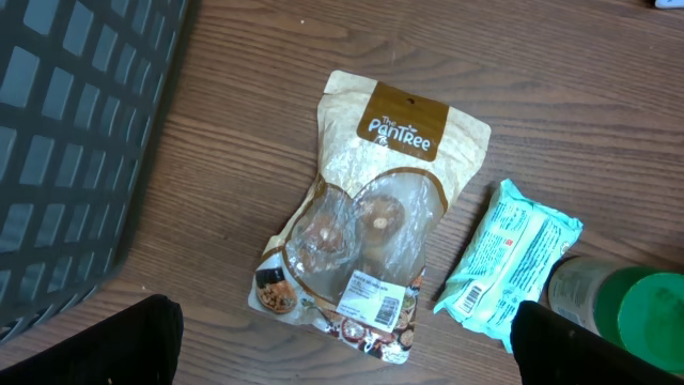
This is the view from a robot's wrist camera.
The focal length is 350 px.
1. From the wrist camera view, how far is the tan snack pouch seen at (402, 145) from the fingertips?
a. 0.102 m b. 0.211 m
b. 0.211 m
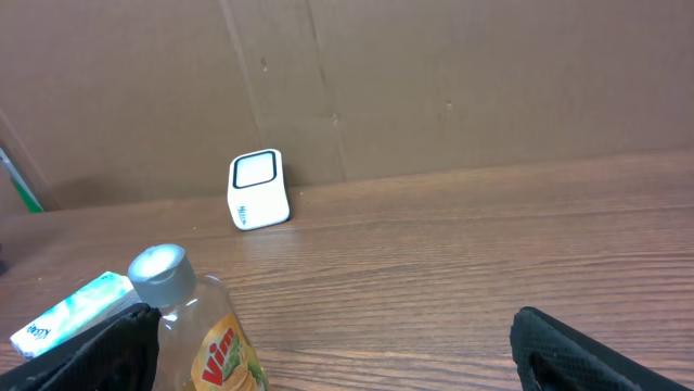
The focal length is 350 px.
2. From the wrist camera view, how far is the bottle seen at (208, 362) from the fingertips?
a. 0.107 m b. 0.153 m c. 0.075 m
b. 0.153 m
